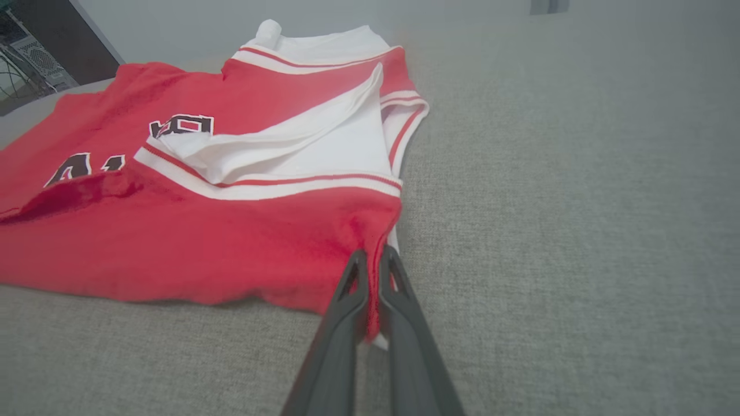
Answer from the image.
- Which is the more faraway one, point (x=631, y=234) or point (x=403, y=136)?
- Point (x=403, y=136).
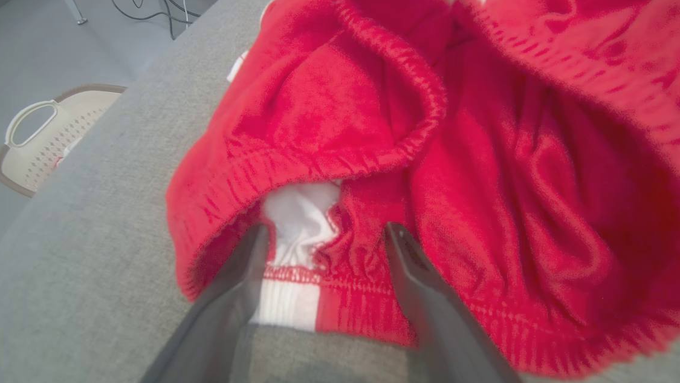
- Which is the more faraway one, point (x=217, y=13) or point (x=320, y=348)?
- Point (x=217, y=13).
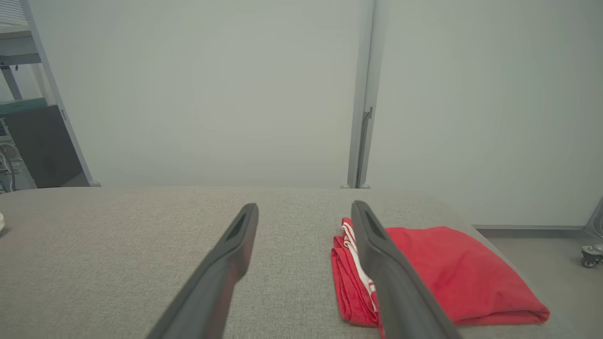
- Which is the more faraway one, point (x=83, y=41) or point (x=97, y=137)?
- Point (x=97, y=137).
